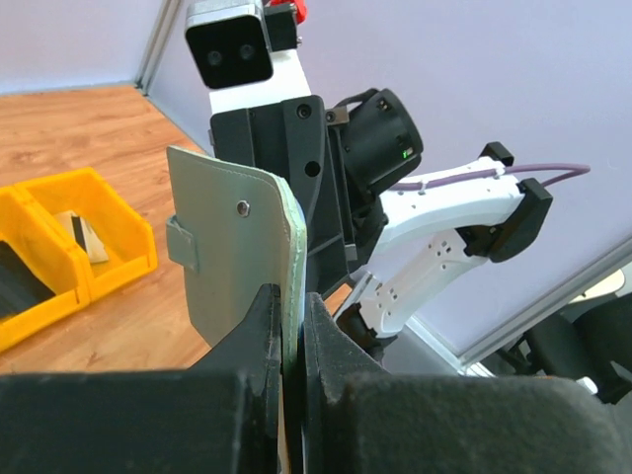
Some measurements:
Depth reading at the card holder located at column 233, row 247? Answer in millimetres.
160 millimetres

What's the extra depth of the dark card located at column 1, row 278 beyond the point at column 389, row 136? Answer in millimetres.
221 millimetres

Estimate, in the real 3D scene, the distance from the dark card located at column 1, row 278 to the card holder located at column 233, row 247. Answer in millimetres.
517 millimetres

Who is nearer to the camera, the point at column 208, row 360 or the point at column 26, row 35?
the point at column 208, row 360

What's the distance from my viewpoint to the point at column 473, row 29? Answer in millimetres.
735 millimetres

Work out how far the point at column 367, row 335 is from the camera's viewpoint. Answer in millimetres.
650 millimetres

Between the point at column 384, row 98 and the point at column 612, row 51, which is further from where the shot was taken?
the point at column 612, row 51

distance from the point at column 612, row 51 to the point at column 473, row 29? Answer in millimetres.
211 millimetres

